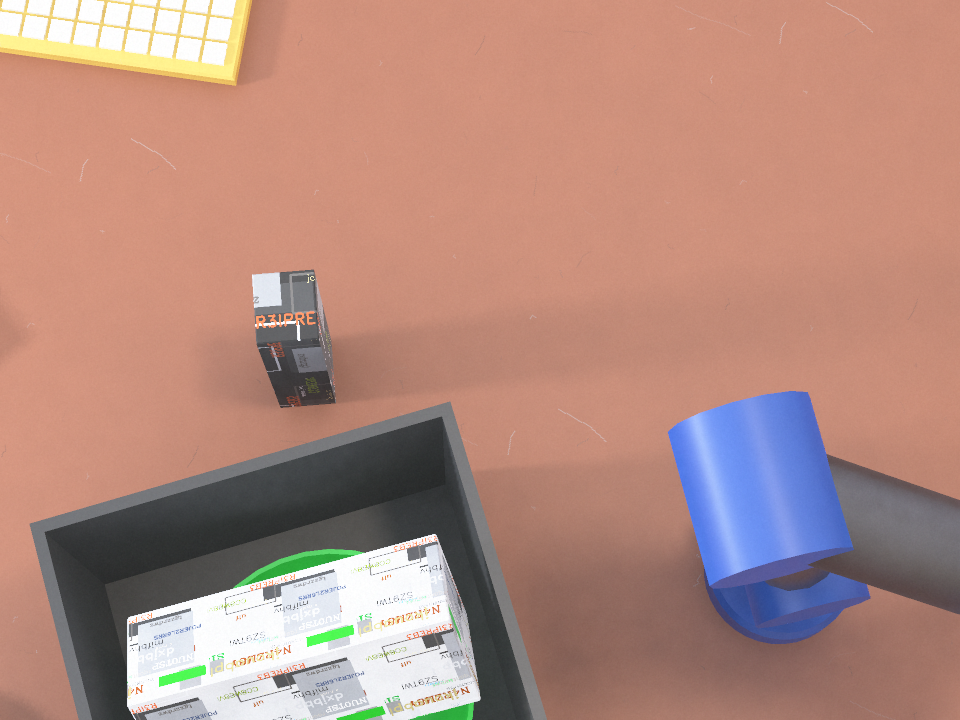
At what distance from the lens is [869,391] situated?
1522 mm

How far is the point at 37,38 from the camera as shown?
1.568 m

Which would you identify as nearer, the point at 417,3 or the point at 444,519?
the point at 444,519

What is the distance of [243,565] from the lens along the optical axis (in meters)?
1.486

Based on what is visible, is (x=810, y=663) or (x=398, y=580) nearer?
(x=398, y=580)

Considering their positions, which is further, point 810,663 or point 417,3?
point 417,3

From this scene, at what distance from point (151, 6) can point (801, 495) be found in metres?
0.718

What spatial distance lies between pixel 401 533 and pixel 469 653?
0.796ft

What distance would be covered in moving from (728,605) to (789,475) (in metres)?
0.385

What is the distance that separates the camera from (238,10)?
1575mm

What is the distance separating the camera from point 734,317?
5.035 ft

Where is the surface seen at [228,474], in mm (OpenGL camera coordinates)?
(-150, -68, -1281)

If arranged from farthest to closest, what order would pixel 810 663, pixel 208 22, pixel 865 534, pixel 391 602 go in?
pixel 208 22, pixel 810 663, pixel 391 602, pixel 865 534

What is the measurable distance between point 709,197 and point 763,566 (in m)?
0.527

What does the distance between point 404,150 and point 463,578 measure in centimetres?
31.7

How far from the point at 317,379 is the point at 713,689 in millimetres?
343

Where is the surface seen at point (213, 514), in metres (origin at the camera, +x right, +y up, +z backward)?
(-0.169, -0.098, -1.367)

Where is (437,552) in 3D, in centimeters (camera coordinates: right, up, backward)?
(-2.5, -11.2, -124.8)

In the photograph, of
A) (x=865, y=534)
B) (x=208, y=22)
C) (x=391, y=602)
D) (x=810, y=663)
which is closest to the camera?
(x=865, y=534)

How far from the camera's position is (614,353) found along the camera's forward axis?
1528 mm

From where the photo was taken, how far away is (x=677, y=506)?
59.10 inches

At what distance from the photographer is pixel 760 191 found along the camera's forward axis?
5.111ft

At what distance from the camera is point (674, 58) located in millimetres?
1583
